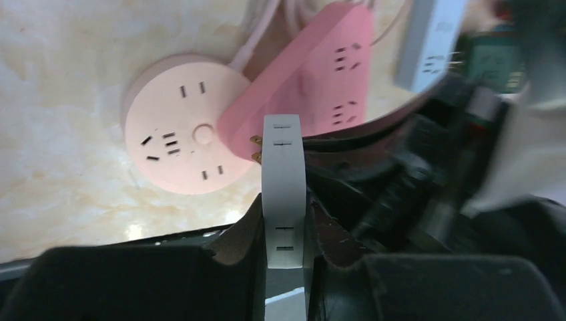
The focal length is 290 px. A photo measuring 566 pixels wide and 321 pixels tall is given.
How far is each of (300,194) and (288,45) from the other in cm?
14.2

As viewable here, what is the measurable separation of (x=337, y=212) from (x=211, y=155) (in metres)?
0.122

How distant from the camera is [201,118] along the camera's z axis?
0.213m

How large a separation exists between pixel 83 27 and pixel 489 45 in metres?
0.322

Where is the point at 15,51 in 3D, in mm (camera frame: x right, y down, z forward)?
(-147, -59, 154)

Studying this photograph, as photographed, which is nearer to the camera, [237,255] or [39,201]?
[237,255]

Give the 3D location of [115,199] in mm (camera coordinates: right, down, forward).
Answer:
(-131, 30, 217)

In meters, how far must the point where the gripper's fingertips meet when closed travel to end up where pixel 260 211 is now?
0.037

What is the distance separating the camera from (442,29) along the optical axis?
259mm

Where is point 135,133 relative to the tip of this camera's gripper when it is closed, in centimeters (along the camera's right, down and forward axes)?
(-10.6, -3.8, 5.0)

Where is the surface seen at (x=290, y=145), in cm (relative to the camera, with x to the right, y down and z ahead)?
(0.1, -0.6, 11.6)

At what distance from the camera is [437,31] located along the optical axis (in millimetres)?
258

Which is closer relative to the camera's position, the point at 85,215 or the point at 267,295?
the point at 85,215

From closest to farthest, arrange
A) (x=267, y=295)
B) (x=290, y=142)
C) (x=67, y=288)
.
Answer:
(x=67, y=288) < (x=290, y=142) < (x=267, y=295)

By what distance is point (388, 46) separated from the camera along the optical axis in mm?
248

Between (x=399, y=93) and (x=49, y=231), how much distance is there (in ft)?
1.031

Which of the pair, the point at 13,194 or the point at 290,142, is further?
the point at 13,194

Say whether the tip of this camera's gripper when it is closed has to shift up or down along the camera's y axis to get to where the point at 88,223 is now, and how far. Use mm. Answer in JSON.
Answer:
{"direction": "down", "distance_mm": 29}

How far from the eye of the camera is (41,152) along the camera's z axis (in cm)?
18.2

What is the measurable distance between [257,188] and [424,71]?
195mm

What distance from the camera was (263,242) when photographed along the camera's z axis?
0.377ft

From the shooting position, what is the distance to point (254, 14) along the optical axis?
0.193m

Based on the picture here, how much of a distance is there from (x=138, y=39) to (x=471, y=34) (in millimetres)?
295

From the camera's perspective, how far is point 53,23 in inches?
6.10

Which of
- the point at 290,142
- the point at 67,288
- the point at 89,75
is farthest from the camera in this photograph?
the point at 89,75

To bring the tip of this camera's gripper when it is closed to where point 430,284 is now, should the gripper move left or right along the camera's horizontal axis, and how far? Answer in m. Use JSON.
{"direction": "right", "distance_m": 0.016}

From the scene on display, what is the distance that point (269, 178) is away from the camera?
103 millimetres
